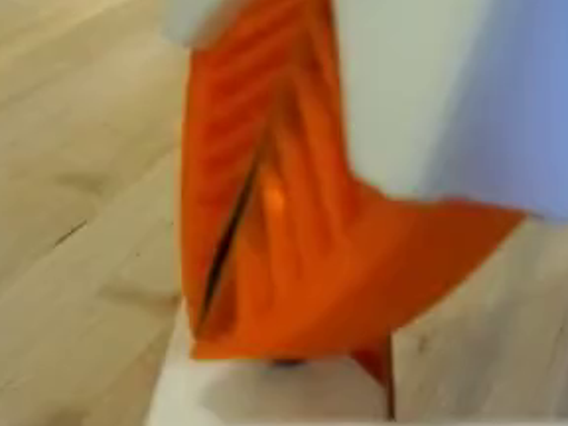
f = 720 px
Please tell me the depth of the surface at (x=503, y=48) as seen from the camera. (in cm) That's 8.4 cm.
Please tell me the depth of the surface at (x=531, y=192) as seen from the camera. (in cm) That's 9.5 cm.
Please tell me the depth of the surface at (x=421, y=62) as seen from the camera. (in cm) That's 8.8 cm.
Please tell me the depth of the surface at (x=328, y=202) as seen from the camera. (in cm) That's 11.4 cm.
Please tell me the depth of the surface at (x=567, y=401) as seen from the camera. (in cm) That's 34.0 cm.
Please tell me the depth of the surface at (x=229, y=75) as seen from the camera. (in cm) That's 14.4 cm.
